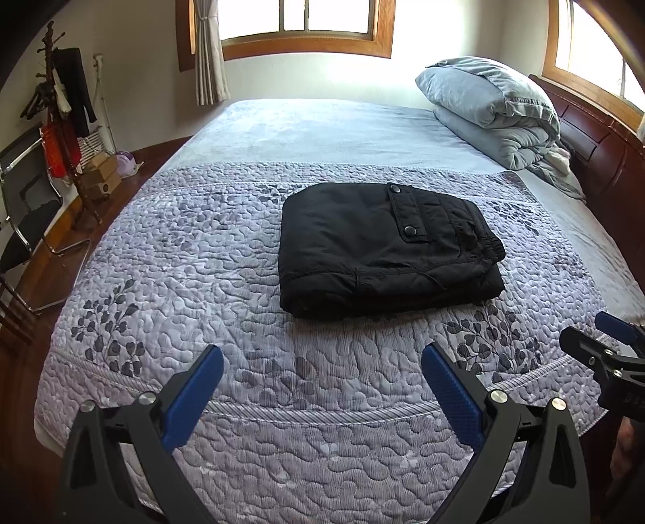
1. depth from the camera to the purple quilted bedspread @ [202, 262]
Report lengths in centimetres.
Roughly 40 cm.
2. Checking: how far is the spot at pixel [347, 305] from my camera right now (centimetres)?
Roughly 30 cm.
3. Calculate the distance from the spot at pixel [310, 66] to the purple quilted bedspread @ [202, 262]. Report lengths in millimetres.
Roughly 2048 mm.
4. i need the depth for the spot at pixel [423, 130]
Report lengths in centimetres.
Roughly 103 cm.
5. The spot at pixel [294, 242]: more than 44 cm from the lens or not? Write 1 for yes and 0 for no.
0
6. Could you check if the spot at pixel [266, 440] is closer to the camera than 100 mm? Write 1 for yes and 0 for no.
0
